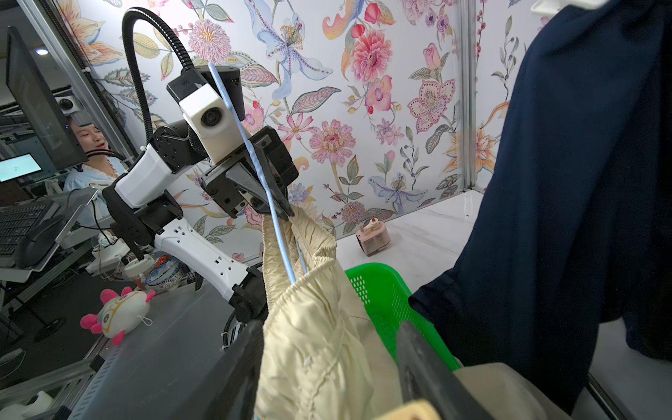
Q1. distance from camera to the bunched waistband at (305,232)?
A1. 253 mm

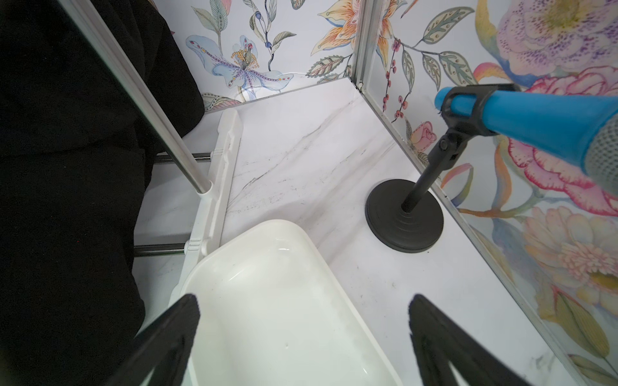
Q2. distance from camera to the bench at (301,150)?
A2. 434 mm

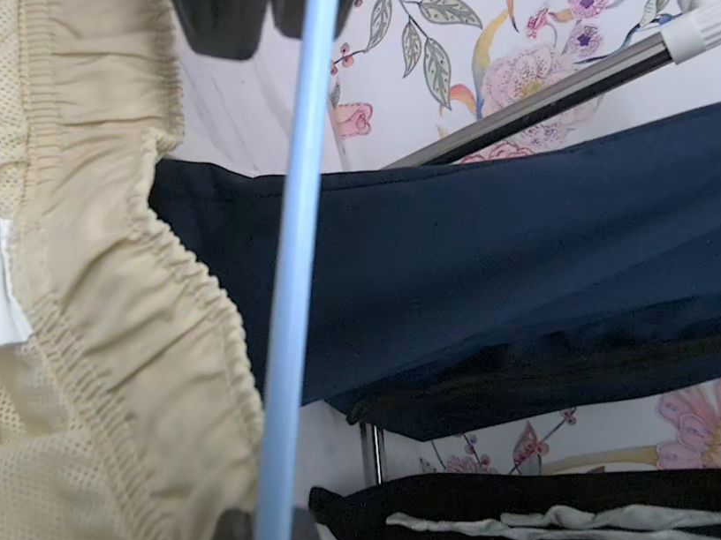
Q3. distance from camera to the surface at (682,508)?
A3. 391 mm

